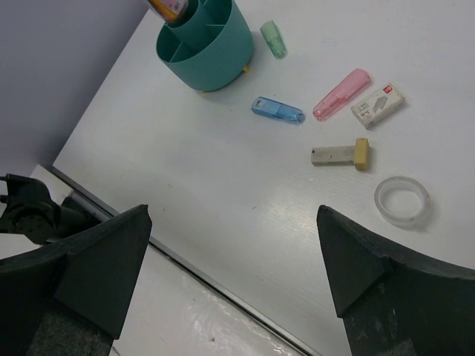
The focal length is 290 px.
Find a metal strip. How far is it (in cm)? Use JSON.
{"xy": [94, 205], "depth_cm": 55.1}
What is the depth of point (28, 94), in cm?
65.8
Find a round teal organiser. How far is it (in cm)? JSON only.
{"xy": [206, 47], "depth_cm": 41.3}
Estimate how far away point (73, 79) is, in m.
0.717
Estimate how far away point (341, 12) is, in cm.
44.8
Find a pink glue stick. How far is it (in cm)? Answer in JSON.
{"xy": [358, 79], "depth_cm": 37.8}
